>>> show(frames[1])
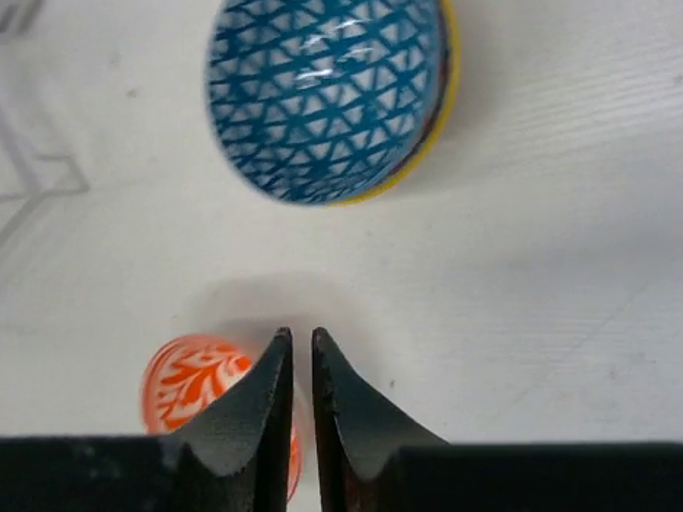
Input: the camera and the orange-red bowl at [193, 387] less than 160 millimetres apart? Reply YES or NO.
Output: NO
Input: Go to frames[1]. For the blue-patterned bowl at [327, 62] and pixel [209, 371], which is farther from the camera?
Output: pixel [209, 371]
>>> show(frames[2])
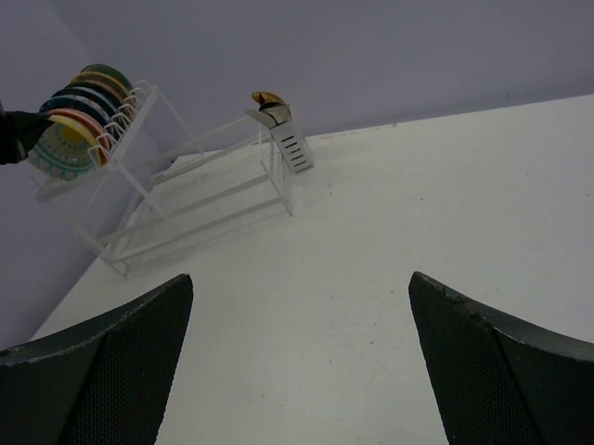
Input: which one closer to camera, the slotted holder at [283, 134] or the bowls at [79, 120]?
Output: the bowls
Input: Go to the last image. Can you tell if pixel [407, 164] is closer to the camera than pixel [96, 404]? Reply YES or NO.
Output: NO
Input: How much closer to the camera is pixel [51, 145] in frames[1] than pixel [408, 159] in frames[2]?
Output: 258 millimetres
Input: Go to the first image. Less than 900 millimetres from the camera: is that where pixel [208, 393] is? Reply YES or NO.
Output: YES
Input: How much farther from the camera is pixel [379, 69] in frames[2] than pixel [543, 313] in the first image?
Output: 433 millimetres
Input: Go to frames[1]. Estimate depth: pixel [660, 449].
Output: 35 millimetres
